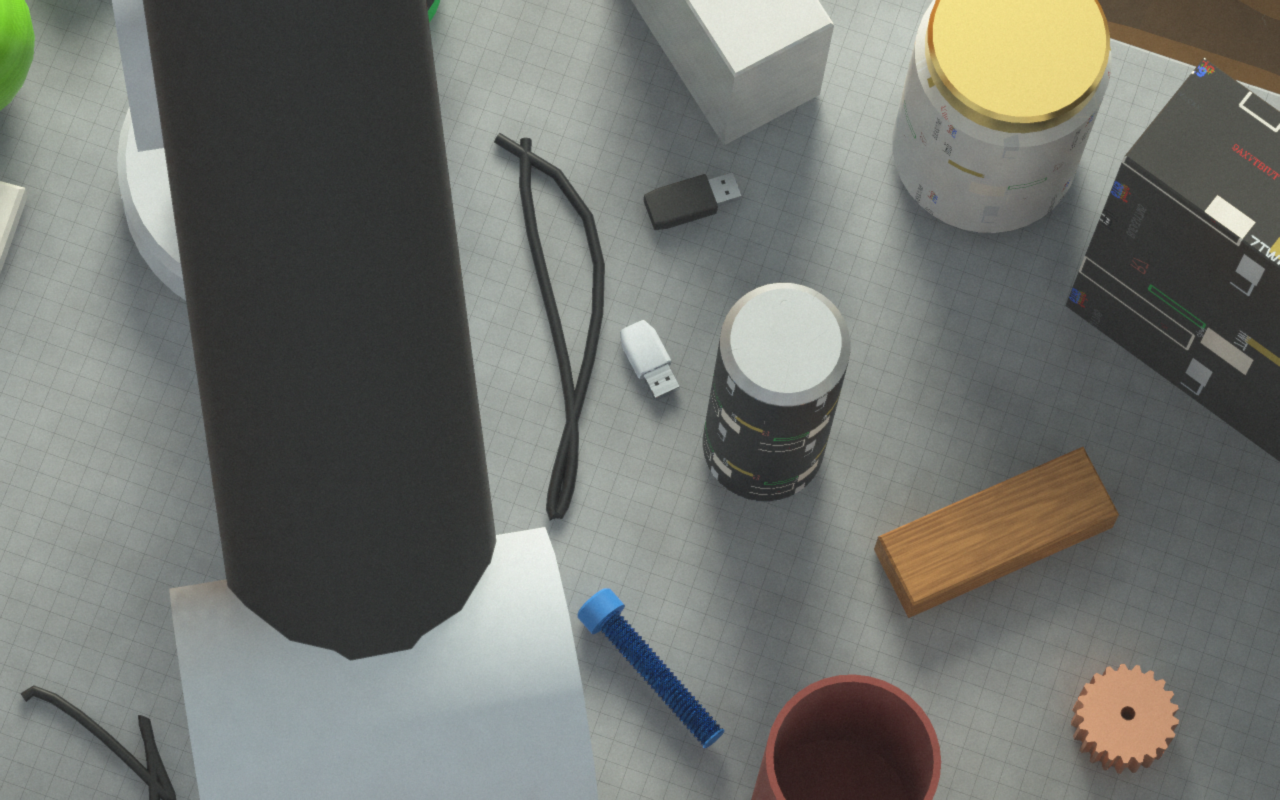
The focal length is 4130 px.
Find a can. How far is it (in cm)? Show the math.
Pixel: (775, 391)
Edge pixels: (713, 380), (836, 404)
Span in pixels = √((836 - 713)² + (404 - 380)²) = 125 px
Real span ≈ 5.1 cm
Distance = focal length × real span / span in pixels = 4130 × 5.1 / 125 = 168.5 cm
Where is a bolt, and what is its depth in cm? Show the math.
Pixel: (648, 664)
Edge pixels: (590, 599), (715, 740)
Span in pixels = √((715 - 590)² + (740 - 599)²) = 188 px
Real span ≈ 8.0 cm
Distance = focal length × real span / span in pixels = 4130 × 8.0 / 188 = 175.7 cm
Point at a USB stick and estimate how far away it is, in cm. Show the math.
Pixel: (690, 200)
Edge pixels: (648, 212), (737, 185)
Span in pixels = √((737 - 648)² + (212 - 185)²) = 93 px
Real span ≈ 4.2 cm
Distance = focal length × real span / span in pixels = 4130 × 4.2 / 93 = 186.5 cm
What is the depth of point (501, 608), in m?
1.19
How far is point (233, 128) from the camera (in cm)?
114.8
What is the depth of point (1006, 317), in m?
1.82
